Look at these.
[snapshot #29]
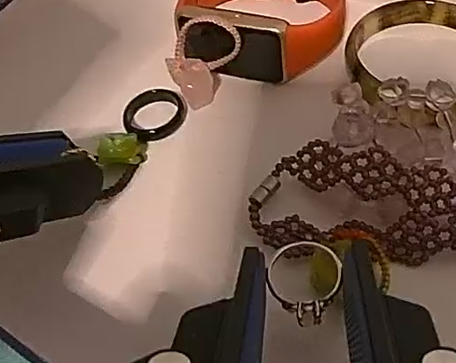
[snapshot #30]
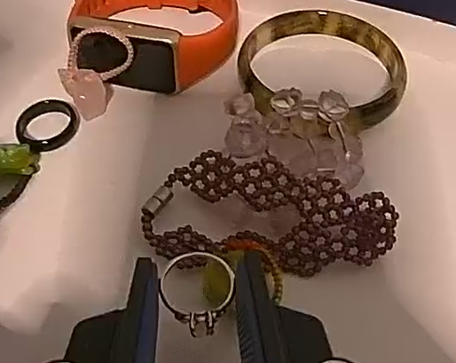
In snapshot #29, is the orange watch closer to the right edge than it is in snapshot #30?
yes

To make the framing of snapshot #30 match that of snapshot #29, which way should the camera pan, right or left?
left

